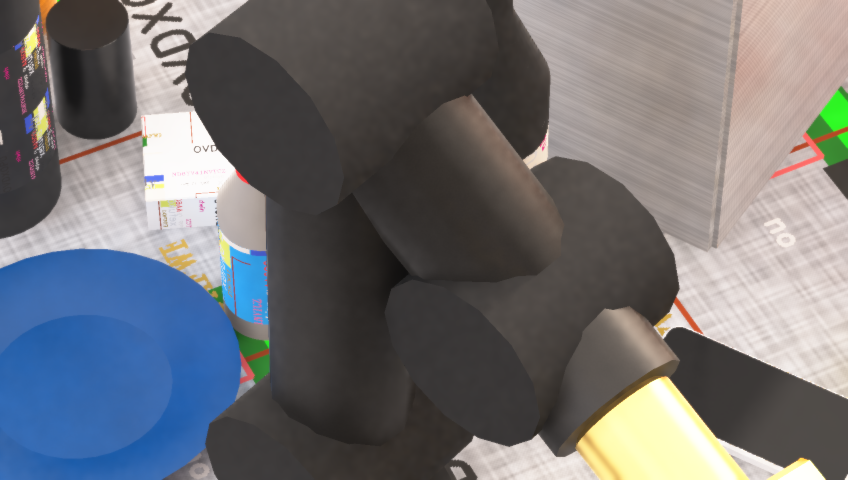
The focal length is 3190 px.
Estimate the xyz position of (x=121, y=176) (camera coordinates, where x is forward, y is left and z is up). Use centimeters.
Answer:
(199.3, 18.9, 4.0)

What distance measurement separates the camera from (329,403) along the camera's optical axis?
5.410ft

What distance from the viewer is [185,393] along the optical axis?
6.130 feet

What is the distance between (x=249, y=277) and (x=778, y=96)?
34.2cm

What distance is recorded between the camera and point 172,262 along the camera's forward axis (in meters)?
1.946

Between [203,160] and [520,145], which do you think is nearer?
[520,145]

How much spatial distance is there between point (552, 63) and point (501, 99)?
160mm

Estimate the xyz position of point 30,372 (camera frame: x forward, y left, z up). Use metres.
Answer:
(1.884, 0.233, -0.078)

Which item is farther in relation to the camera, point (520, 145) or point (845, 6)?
point (845, 6)

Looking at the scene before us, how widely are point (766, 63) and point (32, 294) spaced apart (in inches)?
18.10

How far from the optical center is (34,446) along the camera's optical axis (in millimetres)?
1847

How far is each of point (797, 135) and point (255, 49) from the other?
641mm

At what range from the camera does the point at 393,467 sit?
1.691 m

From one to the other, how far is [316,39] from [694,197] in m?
0.523

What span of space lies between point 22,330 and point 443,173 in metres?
0.476

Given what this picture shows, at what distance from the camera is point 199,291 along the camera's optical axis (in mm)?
1908

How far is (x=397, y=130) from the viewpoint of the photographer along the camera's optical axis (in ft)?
4.842

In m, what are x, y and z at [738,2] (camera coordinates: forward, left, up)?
(1.797, -0.177, 0.134)

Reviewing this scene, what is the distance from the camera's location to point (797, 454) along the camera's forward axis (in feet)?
6.032

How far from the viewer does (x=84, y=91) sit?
77.95 inches
